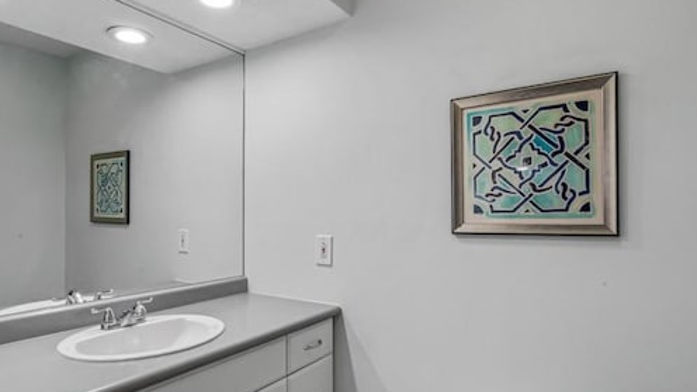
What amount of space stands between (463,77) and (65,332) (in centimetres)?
155

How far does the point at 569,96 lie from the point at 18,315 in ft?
5.82

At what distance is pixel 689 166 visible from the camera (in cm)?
131

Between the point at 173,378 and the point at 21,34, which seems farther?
the point at 21,34

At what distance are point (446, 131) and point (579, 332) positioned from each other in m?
0.75

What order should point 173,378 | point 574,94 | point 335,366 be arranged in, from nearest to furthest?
point 173,378
point 574,94
point 335,366

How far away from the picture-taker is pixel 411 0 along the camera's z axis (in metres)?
1.73

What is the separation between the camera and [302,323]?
1612 millimetres

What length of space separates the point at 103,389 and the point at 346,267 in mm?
1009

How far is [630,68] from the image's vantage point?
1379mm

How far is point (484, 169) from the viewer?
1556 mm

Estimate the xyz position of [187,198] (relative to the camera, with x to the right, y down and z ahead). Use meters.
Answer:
(-0.71, 0.01, 2.00)

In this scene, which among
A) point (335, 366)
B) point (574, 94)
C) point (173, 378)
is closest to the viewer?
point (173, 378)

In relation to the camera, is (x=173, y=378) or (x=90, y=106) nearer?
(x=173, y=378)

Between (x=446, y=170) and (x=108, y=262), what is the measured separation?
1267mm

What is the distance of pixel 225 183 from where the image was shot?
210 centimetres

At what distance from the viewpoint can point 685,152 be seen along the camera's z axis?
1.31 meters

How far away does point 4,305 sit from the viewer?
1.34m

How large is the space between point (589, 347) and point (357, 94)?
3.77ft

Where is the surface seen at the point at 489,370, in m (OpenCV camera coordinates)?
(0.46, 0.57, 1.53)

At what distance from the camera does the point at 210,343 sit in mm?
1310

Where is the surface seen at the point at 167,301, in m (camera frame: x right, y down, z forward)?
(-0.71, 0.41, 1.75)

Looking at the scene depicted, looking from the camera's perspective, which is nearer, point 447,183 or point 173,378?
point 173,378
